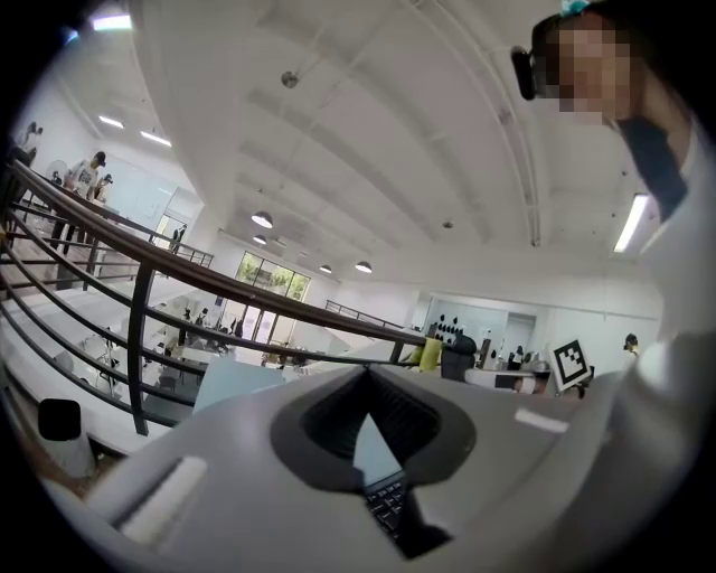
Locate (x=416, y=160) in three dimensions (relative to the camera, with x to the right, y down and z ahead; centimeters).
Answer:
(91.3, -205.3, 233.6)

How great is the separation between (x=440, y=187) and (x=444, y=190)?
0.376ft

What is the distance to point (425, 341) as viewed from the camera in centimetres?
129.2

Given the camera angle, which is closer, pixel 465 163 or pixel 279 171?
pixel 465 163

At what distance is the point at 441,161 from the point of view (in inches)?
85.60

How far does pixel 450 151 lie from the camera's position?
1975mm

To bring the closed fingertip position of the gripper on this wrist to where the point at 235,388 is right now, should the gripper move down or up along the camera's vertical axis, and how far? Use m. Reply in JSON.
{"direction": "down", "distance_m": 0.222}

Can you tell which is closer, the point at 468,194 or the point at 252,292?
the point at 252,292

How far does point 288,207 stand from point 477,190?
4340mm

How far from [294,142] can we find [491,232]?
14.418 feet

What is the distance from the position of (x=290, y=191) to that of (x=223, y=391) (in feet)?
14.352

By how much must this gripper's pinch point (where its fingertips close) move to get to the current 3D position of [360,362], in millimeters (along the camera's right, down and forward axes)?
(-10, 400, 828)

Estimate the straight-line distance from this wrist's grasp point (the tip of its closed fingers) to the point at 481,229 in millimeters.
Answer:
4241

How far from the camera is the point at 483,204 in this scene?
8.511 ft

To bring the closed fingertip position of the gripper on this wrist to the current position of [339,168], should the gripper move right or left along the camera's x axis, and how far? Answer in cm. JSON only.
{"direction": "left", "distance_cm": 42.9}

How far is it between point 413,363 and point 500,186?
3155mm

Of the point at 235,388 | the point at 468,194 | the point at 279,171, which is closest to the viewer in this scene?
the point at 235,388

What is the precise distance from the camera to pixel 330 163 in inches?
110.64

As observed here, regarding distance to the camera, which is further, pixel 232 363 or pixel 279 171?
pixel 279 171

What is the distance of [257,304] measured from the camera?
0.592m

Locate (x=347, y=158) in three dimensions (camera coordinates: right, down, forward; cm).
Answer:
(-24.8, -227.0, 259.9)

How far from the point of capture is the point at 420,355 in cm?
132.3

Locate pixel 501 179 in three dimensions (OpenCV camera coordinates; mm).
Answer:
(2315, -1741, 2023)

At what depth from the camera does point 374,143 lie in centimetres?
226.0

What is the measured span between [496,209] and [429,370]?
127.82 inches

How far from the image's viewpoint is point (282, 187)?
347.9 cm

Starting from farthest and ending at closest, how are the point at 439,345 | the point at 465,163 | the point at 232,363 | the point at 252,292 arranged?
the point at 465,163 → the point at 439,345 → the point at 252,292 → the point at 232,363
